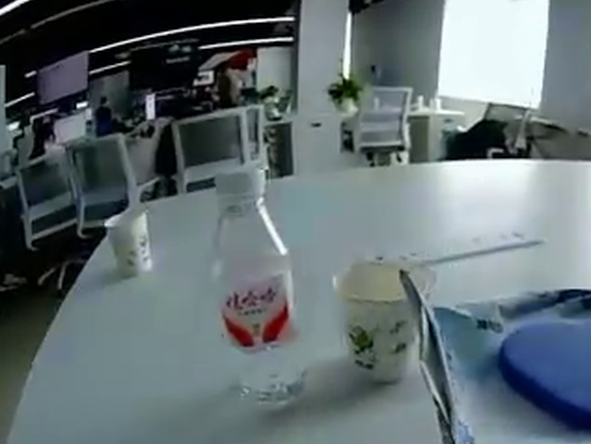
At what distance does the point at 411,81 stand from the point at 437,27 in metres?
0.82

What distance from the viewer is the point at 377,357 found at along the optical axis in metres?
0.28

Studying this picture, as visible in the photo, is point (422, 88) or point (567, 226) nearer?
point (567, 226)

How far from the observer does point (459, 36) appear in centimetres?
374.3

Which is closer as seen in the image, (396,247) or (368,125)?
(396,247)

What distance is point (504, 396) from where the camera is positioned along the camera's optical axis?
135mm

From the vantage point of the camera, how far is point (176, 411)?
0.29 meters

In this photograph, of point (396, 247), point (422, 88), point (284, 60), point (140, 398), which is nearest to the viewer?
point (140, 398)

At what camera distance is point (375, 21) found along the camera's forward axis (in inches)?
216.48

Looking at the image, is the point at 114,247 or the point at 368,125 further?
the point at 368,125

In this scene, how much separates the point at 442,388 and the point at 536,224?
22.89 inches

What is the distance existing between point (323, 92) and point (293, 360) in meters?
5.51

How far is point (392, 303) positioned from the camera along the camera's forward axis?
26.1 centimetres

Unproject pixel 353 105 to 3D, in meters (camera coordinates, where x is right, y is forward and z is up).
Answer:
(0.462, 3.456, 1.049)

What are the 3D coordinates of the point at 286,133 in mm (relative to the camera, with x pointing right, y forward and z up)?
(-102, 3077, 686)

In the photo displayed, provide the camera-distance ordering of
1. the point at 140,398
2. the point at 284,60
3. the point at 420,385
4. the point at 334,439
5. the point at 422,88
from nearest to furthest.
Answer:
1. the point at 334,439
2. the point at 420,385
3. the point at 140,398
4. the point at 422,88
5. the point at 284,60

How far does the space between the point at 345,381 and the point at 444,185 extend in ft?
2.12

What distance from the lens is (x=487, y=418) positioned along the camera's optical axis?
0.407 ft

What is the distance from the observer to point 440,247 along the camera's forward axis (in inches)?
20.69

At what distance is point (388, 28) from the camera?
515.3 centimetres

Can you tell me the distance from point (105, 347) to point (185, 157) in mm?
1965

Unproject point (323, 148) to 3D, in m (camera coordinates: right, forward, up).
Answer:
(0.200, 3.130, 0.581)

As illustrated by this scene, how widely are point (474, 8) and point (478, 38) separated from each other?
14.79 inches
